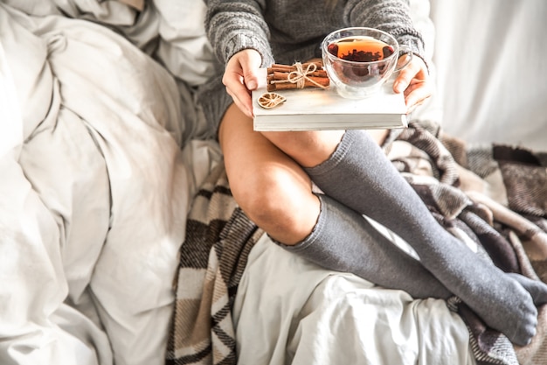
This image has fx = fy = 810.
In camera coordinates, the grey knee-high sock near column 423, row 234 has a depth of 4.6 feet.
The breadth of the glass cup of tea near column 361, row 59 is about 0.3 feet.
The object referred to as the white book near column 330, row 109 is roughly 0.7 feet long.
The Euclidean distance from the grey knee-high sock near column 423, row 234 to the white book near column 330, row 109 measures 1.1 feet.
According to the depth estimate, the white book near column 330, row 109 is 3.9 feet from the camera.
